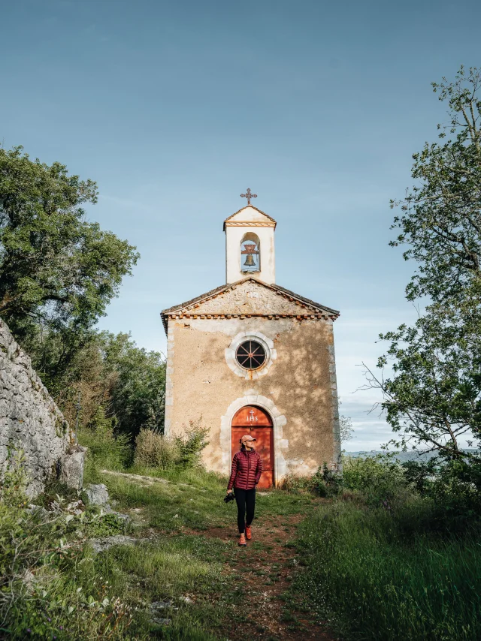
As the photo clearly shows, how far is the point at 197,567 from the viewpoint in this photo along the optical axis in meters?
5.27

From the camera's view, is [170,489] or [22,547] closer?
[22,547]

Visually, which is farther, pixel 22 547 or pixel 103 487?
pixel 103 487

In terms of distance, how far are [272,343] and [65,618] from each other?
1261 cm

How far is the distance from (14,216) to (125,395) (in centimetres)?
941

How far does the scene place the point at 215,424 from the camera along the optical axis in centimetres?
1452

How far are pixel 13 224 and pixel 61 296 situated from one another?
3509 millimetres

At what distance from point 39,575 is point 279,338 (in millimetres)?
12520

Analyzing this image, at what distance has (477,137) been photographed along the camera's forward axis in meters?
12.9

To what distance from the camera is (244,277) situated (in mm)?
16406

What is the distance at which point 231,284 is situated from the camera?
1588 cm

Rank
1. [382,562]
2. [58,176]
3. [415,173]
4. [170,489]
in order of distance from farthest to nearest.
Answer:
[58,176] → [415,173] → [170,489] → [382,562]

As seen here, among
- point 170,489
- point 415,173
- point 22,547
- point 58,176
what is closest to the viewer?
point 22,547

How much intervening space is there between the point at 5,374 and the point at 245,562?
4.09m

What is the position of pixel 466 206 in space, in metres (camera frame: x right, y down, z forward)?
(6.40, -3.23, 12.63)

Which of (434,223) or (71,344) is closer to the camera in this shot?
(434,223)

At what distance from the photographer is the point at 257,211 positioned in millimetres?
17281

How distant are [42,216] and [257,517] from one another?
13.8 m

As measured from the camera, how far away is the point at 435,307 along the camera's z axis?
10.8 metres

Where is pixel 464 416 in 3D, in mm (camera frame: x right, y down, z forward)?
(3500, 1495, 6953)

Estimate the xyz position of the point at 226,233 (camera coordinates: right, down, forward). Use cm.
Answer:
(-53, -335, 1703)

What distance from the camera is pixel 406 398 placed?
844 cm

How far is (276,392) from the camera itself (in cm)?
1502
